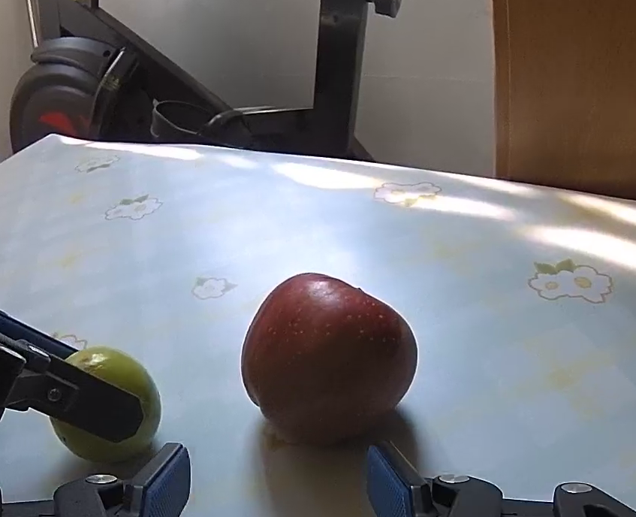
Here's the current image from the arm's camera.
The surface at (281, 100) appears at a camera distance of one thousand one hundred eighty-one millimetres.
Between the surface at (415, 208) and the surface at (232, 40), the greater distance from the camera belongs to the surface at (232, 40).
The range from the camera to the surface at (182, 367) is two hundred fifty-eight millimetres.
Between the surface at (626, 13) and the surface at (443, 412), the nearer to the camera turns out to be the surface at (443, 412).
